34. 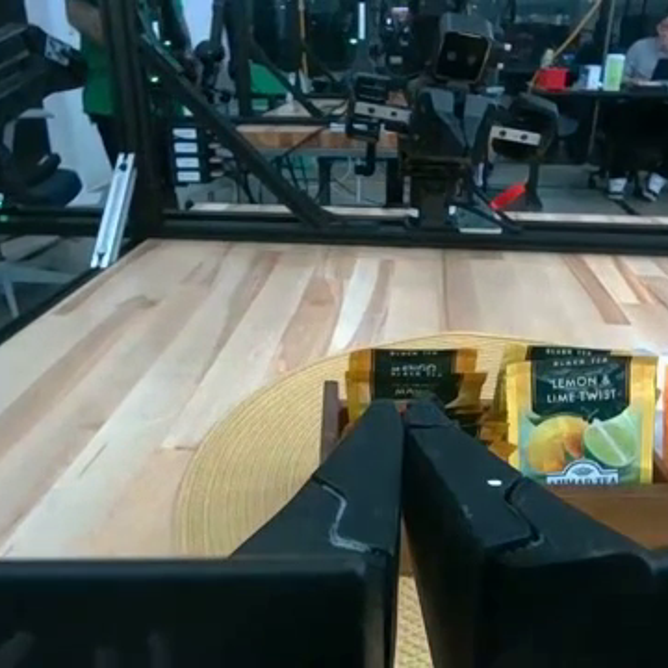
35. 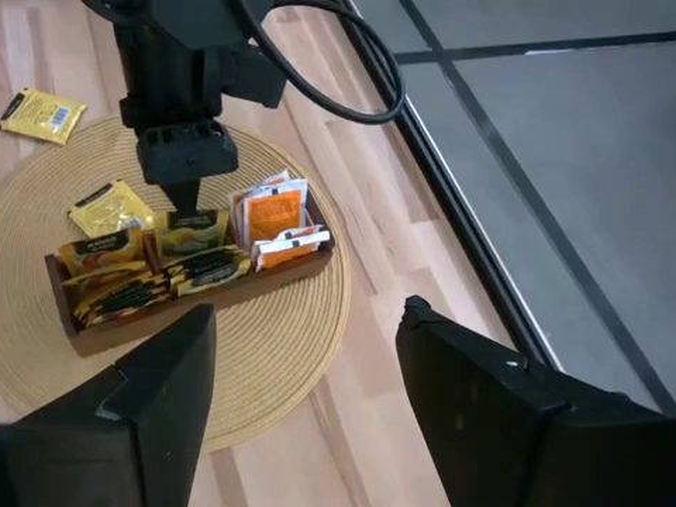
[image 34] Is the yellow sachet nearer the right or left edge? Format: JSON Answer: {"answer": "right"}
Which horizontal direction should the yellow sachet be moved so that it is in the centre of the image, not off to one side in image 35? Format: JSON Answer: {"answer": "right"}
